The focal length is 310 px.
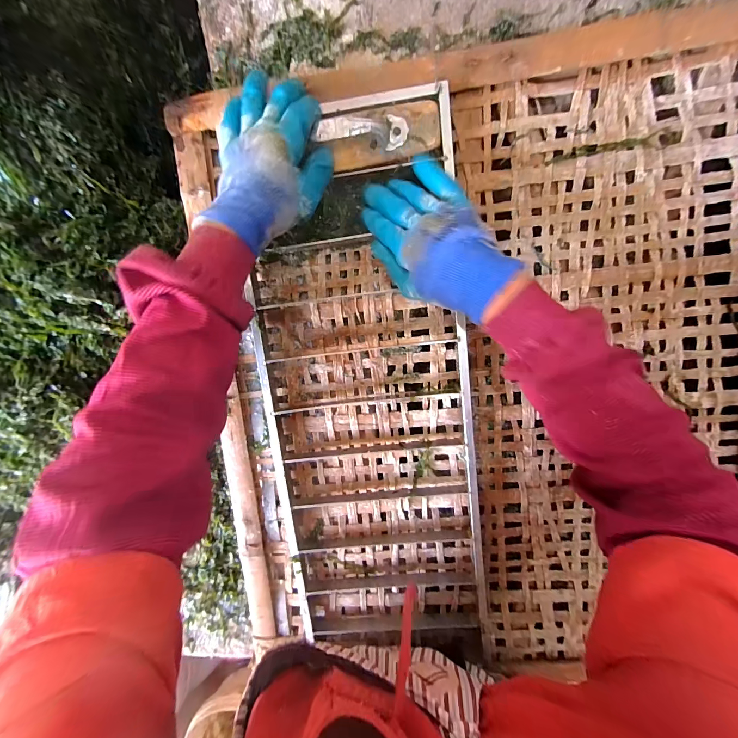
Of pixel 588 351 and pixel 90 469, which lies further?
pixel 588 351

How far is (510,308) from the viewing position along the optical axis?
0.879 feet

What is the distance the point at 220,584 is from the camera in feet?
1.63

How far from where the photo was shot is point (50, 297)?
0.39 meters

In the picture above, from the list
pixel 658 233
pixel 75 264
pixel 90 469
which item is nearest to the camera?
pixel 90 469

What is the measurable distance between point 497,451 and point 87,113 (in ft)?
2.10

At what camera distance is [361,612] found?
444 mm

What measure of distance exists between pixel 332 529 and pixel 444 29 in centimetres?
61.1

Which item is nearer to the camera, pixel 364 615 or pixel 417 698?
pixel 417 698

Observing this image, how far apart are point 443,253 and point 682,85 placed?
323 mm

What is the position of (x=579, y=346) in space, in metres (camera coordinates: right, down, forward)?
(0.160, -0.017, 0.238)

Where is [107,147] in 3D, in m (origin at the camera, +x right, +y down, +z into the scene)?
(-0.321, -0.272, 0.385)

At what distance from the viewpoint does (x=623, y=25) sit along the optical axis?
31.2 centimetres

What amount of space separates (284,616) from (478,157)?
0.65m

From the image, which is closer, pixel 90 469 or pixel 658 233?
pixel 90 469

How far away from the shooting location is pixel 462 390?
0.36m

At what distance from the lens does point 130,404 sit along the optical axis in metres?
0.21

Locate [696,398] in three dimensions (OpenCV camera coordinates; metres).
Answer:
(0.376, 0.033, 0.361)

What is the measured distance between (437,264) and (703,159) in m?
0.32

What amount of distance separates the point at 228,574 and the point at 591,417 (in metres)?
0.55

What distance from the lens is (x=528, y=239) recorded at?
0.35 m

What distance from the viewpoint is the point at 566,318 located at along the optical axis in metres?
0.25

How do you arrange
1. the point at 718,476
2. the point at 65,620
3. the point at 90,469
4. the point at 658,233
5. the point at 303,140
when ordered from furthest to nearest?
1. the point at 658,233
2. the point at 303,140
3. the point at 718,476
4. the point at 90,469
5. the point at 65,620
